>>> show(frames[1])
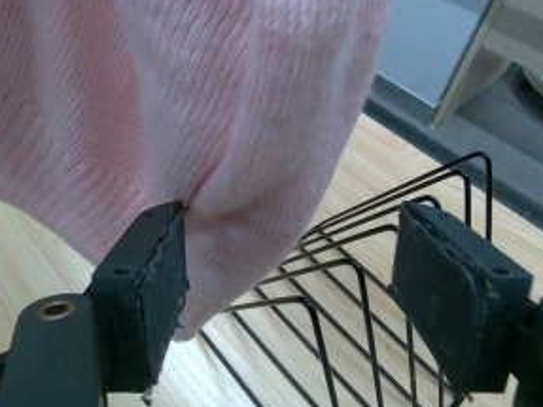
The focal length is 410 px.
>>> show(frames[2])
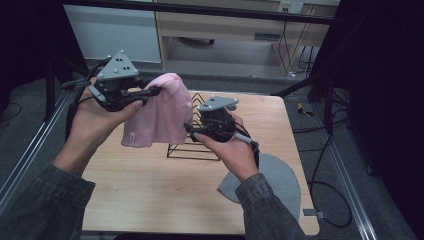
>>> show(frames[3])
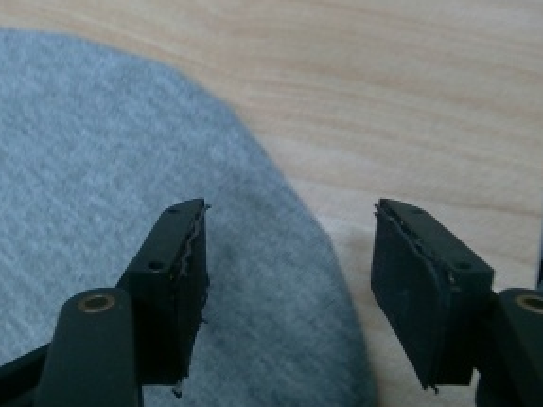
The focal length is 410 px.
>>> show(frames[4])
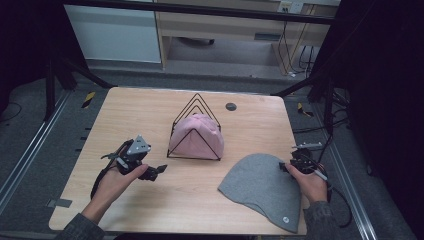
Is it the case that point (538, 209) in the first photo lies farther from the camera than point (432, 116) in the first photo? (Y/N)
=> N
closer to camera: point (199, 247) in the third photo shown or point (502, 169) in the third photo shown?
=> point (199, 247) in the third photo shown
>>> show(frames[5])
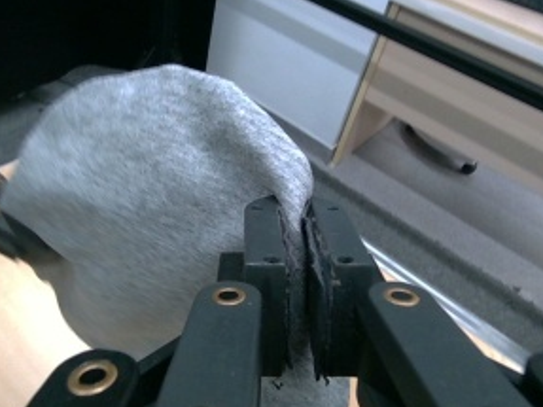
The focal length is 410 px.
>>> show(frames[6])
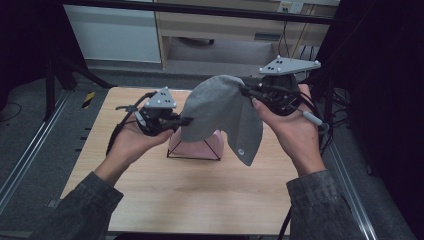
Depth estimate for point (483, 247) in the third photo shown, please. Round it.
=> 5 in
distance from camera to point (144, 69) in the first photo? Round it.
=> 4 in
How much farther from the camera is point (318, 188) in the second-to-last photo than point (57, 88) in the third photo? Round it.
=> 59 in
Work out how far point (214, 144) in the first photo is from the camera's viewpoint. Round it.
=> 4 in
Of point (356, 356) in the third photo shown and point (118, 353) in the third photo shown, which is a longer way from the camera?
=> point (356, 356) in the third photo shown
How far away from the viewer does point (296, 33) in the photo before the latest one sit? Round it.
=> 61 in
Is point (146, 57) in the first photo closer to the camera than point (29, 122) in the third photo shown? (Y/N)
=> Y
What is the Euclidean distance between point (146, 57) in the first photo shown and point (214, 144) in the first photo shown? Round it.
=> 1 in
